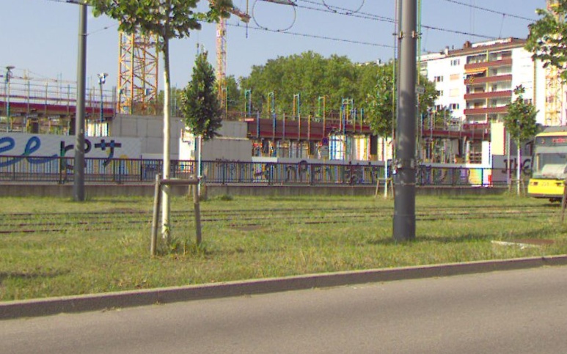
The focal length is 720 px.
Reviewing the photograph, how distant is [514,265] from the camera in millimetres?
10406

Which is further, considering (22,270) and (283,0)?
(283,0)

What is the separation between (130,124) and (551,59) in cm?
3585

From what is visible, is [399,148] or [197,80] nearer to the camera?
[399,148]

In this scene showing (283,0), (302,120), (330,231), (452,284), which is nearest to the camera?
(452,284)

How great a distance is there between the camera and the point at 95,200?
22.9 m

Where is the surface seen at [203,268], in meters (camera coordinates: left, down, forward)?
(0.96, 1.04, 8.52)

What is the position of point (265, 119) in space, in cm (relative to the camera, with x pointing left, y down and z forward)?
(146, -427, 5506)

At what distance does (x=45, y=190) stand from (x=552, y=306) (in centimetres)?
2157

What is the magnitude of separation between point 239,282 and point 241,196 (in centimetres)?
2114

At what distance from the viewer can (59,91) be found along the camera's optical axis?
44376 mm

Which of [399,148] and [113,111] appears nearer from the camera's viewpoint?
[399,148]

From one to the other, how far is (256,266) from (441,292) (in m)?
2.07

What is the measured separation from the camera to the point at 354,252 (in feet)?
34.6

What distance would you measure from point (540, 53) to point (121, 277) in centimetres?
1193

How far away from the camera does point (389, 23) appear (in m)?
12.9

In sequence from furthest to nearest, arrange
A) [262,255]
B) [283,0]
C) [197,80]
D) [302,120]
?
[302,120]
[197,80]
[283,0]
[262,255]

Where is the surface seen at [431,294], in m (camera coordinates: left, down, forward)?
(-1.56, 1.21, 8.11)

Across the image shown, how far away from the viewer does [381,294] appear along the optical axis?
26.1ft

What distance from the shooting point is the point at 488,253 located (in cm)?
1077

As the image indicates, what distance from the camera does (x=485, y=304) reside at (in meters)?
7.72

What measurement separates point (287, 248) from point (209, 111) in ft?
58.3

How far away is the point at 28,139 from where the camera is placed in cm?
3682
